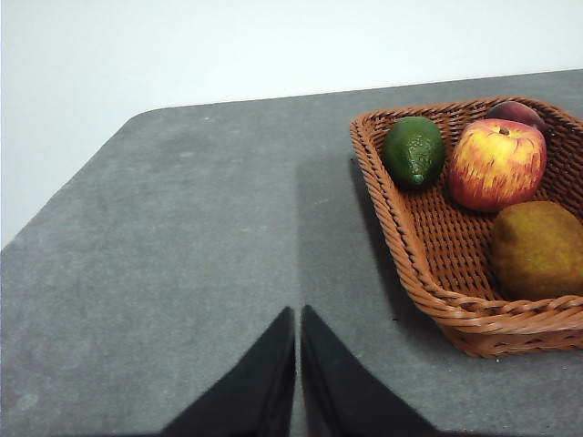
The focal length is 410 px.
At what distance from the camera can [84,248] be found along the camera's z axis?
0.369 meters

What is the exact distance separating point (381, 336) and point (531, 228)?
0.111 metres

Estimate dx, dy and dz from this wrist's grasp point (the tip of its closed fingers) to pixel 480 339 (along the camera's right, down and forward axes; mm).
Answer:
(95, 34, 95)

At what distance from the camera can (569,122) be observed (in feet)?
1.178

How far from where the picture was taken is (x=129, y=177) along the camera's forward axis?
48.8 cm

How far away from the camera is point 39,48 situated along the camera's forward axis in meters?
0.651

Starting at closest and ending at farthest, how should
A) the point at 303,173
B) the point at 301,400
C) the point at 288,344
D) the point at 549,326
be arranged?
the point at 288,344 → the point at 549,326 → the point at 301,400 → the point at 303,173

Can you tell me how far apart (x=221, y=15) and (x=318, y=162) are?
320 millimetres

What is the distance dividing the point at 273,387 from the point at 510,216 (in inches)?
9.25

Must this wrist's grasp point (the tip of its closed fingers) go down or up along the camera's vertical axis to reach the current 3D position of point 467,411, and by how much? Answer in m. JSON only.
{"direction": "down", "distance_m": 0.070}

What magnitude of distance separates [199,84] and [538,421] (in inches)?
25.42

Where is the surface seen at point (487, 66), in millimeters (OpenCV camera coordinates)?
(314, -255, 691)

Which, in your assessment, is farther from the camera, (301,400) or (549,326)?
(301,400)

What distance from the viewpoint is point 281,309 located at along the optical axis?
0.287m

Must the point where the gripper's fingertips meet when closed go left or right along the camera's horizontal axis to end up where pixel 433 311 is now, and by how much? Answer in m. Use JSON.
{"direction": "right", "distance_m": 0.063}

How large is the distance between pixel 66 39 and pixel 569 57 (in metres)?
0.812

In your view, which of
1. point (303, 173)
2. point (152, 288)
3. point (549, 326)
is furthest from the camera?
point (303, 173)

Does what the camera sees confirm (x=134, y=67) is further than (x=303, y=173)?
Yes

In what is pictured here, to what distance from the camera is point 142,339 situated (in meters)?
0.275

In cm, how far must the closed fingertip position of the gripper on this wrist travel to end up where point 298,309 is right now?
16.6

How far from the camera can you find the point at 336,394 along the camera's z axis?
7.7 cm

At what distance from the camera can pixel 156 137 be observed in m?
0.598

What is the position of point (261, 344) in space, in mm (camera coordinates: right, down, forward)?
(-9, 30, 97)

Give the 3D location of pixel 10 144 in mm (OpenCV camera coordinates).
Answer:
(-510, -133, 735)

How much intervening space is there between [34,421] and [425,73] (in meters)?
0.686

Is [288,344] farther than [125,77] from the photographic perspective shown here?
No

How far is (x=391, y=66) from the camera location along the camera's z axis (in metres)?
0.684
